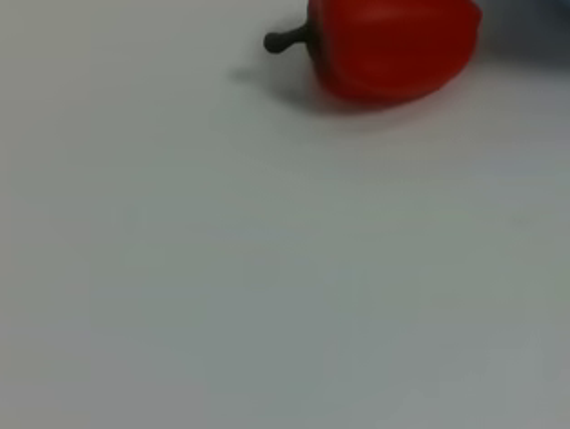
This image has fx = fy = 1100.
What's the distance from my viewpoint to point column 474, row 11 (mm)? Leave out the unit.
496
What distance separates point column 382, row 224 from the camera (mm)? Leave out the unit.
463
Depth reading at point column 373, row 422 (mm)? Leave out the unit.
400
